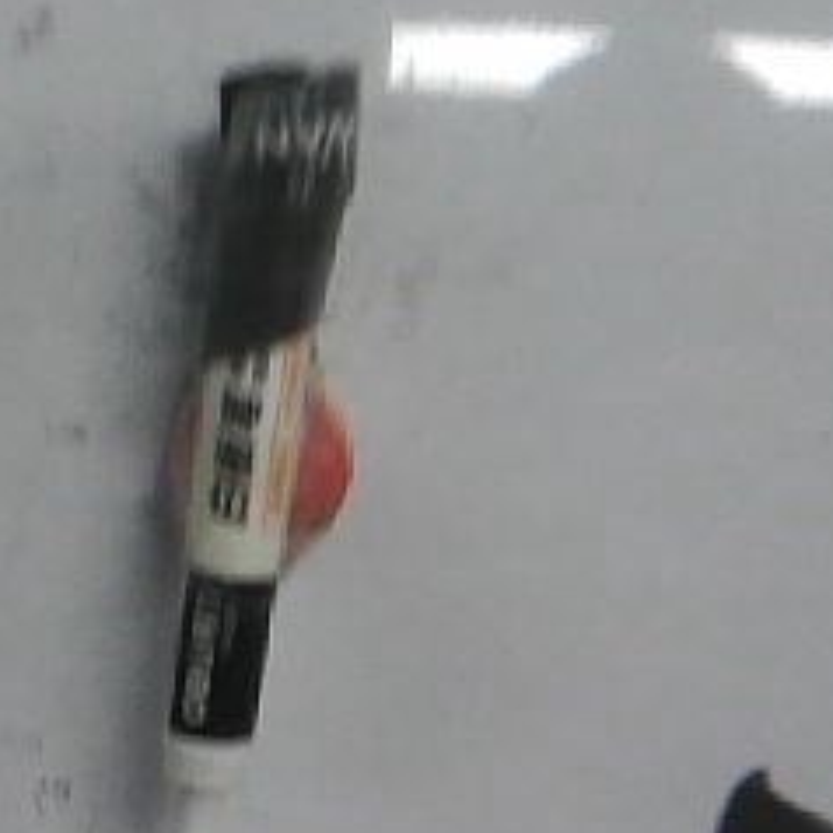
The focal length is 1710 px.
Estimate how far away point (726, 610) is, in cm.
29.0
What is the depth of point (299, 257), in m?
0.254
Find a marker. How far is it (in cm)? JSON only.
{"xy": [288, 117], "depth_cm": 24.8}
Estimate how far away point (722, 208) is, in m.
0.277
